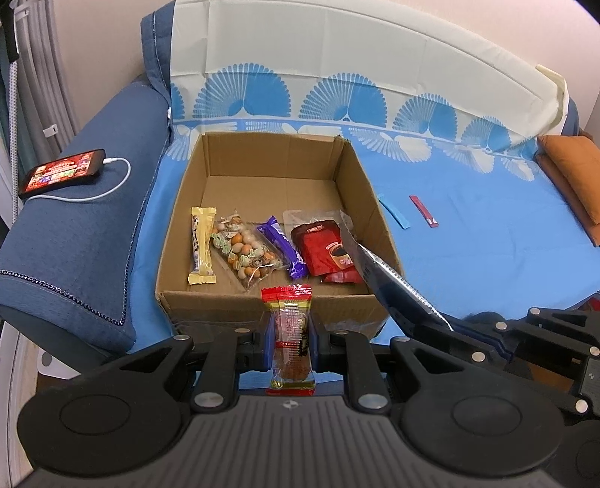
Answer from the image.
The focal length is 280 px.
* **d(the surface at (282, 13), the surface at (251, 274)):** 0.654 metres
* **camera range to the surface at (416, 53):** 0.614 metres
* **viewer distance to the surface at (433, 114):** 0.749 metres
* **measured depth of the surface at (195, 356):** 0.089 metres
